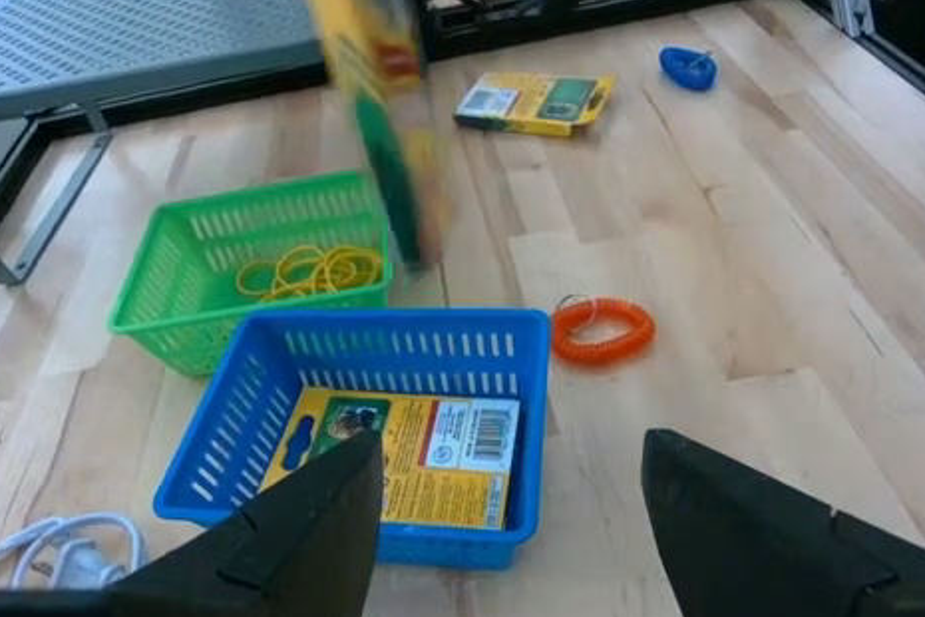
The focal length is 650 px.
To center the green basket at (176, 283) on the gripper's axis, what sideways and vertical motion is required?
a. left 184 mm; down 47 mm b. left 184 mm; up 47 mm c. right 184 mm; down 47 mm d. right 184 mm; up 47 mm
a
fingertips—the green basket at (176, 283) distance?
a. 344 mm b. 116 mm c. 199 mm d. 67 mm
a
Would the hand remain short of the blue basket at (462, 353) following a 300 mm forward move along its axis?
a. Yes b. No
b
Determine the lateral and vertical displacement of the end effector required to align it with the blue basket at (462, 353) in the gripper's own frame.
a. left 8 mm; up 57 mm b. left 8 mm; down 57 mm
b
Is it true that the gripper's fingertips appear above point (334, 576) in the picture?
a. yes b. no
a
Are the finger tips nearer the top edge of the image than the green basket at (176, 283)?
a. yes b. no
b
